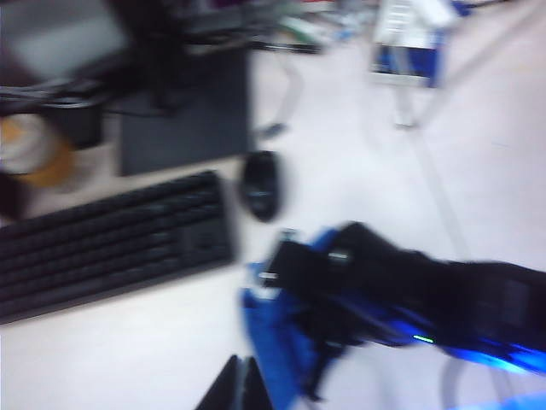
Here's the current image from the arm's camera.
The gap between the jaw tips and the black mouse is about 43.5 centimeters.
